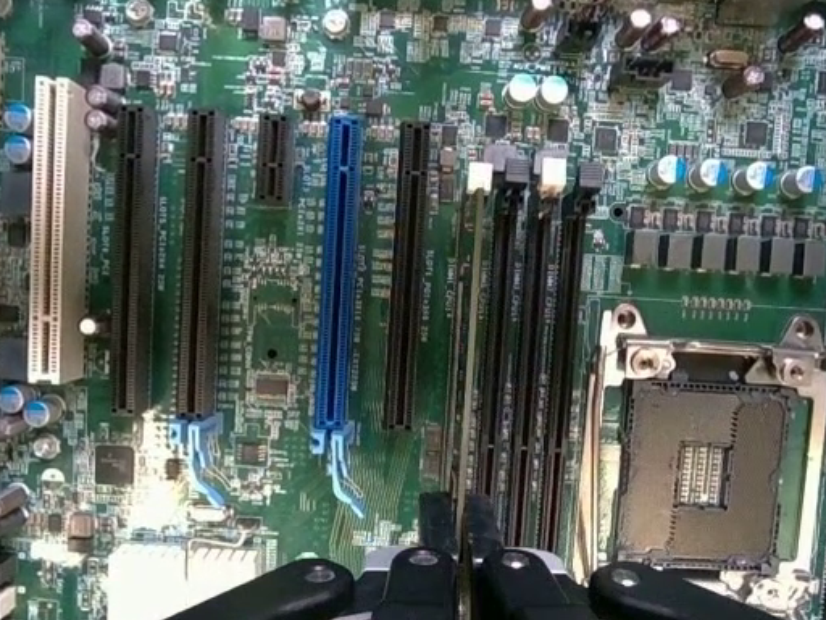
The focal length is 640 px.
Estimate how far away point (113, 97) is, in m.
0.180
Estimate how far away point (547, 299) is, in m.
0.192
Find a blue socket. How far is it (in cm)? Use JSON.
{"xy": [342, 276], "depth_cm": 18.2}
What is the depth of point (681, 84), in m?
0.189
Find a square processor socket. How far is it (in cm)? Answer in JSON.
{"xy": [712, 464], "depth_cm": 19.6}
